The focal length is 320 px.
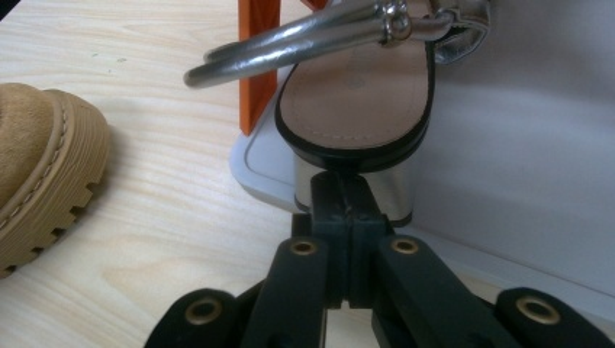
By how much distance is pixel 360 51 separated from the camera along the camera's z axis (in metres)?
0.114

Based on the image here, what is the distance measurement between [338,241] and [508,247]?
99 millimetres

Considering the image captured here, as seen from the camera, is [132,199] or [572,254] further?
[132,199]

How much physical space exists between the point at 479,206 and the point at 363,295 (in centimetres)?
9.6

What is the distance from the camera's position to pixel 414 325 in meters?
0.055

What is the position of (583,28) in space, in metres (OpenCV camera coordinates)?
(0.154, -0.081, 0.175)

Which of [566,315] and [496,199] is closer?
[566,315]

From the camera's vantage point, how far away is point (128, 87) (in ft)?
0.800

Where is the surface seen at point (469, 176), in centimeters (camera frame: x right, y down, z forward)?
(7.9, 0.1, 15.3)

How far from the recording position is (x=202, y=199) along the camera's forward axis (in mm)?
188

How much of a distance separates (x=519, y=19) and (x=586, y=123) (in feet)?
0.250

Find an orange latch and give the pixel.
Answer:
(257, 80)

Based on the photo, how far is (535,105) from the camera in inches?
6.36

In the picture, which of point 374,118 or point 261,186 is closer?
point 374,118

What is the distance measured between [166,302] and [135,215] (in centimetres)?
5.9

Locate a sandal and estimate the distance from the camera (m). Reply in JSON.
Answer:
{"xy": [356, 94], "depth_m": 0.099}

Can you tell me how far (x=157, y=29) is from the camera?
0.885 feet

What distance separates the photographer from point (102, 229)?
0.192 meters

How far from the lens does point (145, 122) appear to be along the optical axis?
224 mm
